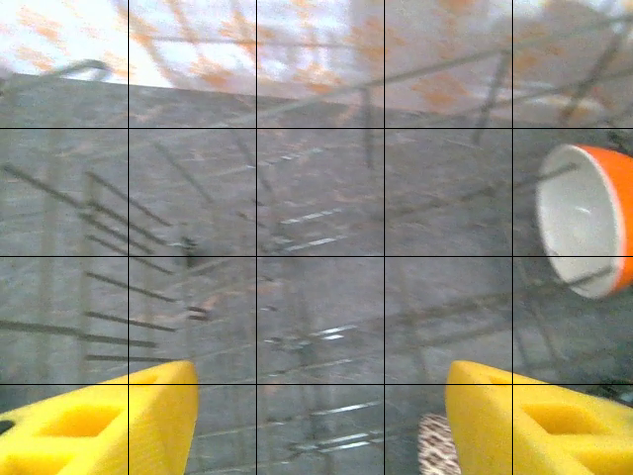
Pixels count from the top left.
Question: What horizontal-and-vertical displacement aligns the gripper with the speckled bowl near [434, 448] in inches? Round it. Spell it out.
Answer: three inches right and six inches down

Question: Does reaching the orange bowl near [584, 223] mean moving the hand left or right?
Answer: right

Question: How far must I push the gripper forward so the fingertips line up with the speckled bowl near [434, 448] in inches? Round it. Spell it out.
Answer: four inches

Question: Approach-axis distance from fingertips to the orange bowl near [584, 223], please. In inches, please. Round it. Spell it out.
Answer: nine inches

